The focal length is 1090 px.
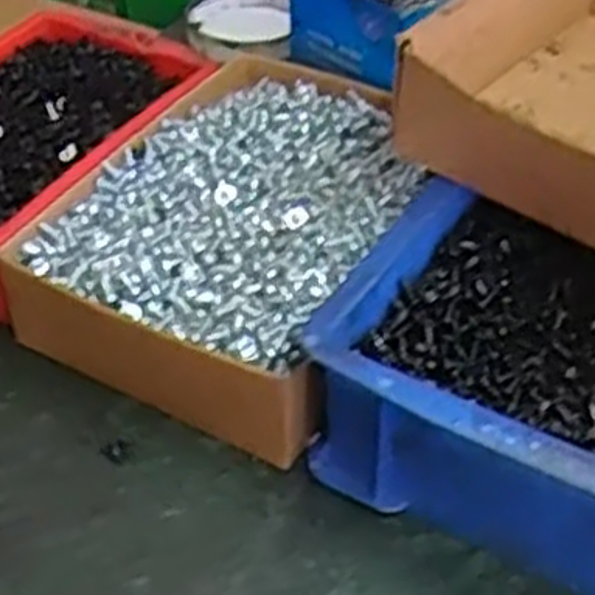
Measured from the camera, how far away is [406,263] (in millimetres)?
467

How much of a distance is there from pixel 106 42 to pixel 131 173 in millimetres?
124

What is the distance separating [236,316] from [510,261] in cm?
12.5

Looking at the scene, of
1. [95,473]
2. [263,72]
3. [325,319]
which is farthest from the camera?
[263,72]

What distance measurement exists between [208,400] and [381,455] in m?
0.080

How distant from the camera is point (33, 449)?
484 millimetres

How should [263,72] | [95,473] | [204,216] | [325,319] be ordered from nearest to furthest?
[325,319], [95,473], [204,216], [263,72]

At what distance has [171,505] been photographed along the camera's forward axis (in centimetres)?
46.2

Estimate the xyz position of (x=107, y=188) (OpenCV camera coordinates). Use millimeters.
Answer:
(-94, -54, 544)

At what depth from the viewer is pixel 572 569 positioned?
426mm

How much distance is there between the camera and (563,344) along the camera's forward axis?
18.92 inches

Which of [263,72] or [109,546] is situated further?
[263,72]

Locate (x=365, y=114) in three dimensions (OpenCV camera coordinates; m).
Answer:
(0.036, -0.097, 0.591)

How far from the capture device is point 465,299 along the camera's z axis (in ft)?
1.566

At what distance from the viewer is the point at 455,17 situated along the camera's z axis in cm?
50.5

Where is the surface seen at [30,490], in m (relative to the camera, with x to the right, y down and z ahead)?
(-0.116, 0.084, 0.466)

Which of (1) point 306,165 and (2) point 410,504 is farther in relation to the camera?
(1) point 306,165

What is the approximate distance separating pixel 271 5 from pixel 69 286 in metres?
0.387

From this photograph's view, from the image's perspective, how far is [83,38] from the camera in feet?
2.111

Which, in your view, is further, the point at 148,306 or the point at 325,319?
the point at 148,306

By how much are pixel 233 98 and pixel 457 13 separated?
14.5cm

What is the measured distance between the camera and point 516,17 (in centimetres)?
54.8

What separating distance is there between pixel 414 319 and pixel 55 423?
0.172m
